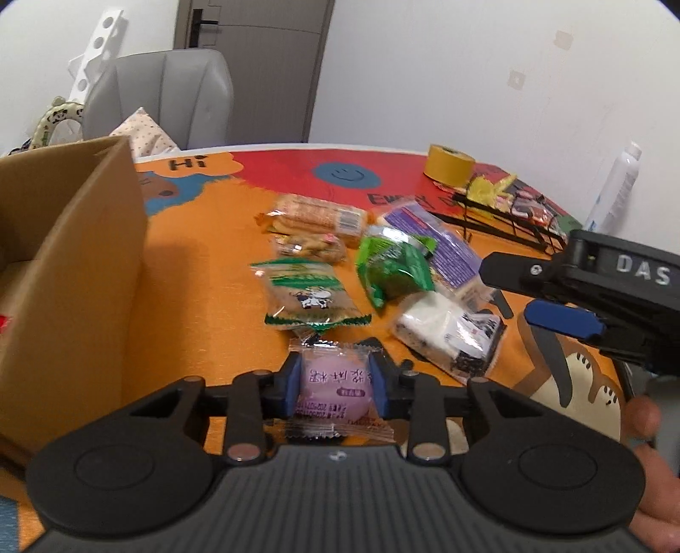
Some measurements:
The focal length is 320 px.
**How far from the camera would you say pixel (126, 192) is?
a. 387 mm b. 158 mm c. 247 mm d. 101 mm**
b

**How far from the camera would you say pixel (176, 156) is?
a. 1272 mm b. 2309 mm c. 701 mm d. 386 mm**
d

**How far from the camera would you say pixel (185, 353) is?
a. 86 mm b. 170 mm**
b

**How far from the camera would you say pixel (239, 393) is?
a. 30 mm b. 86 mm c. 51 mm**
b

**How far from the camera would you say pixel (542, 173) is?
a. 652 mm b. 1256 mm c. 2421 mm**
a

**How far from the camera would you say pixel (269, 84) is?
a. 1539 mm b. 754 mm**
a

